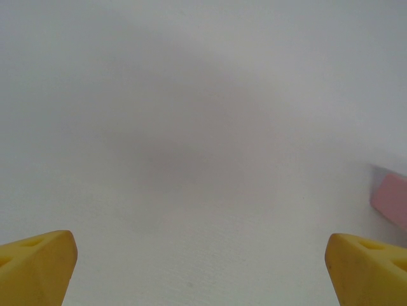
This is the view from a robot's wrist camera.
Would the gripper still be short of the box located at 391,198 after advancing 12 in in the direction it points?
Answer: No.
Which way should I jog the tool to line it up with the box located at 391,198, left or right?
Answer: right
